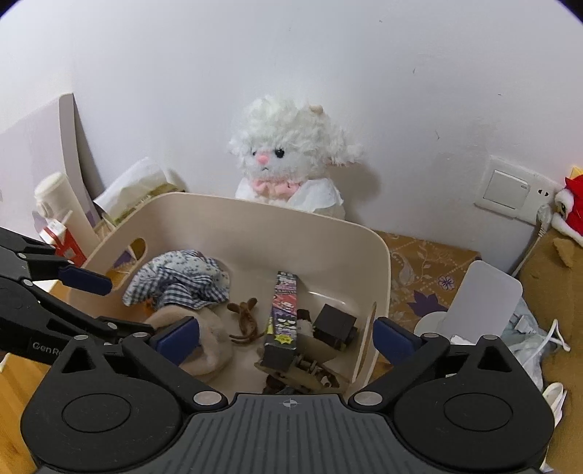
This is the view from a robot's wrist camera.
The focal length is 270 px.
the camera and the point at (367, 244) less than 0.2 m apart?
(A) No
(B) Yes
Answer:
A
What's the depth of the point at (156, 158) in this frame?
(A) 0.430 m
(B) 1.266 m
(C) 0.251 m
(D) 0.738 m
Answer:
A
In this image, which is closer: the point at (411, 372) or the point at (279, 194)?
(A) the point at (411, 372)
(B) the point at (279, 194)
Answer:
A
For this image, determine the depth of the point at (126, 101).
(A) 0.169 m
(B) 0.359 m
(C) 0.080 m
(D) 0.762 m
Answer:
B
